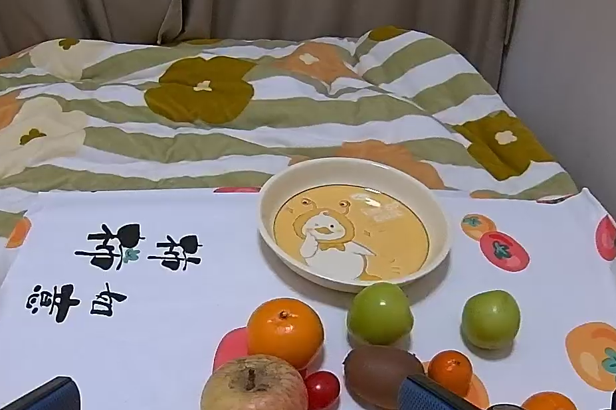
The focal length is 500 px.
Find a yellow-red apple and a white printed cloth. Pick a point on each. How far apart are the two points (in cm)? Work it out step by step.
Yellow-red apple: at (253, 405), depth ≈ 30.5 cm
White printed cloth: at (140, 326), depth ≈ 42.9 cm
Gap across the image ≈ 10.2 cm
Depth gap = 42.9 - 30.5 = 12.4 cm
Total distance = √(gap across the image² + depth gap²) = √(10.2² + 12.4²) = 16.1 cm
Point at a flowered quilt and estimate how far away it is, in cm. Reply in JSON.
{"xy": [113, 127], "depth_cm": 99.1}
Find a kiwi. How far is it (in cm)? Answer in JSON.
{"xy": [381, 377], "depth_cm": 35.2}
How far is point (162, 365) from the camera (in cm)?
39.8
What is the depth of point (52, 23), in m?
1.314
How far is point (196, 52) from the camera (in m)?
1.172
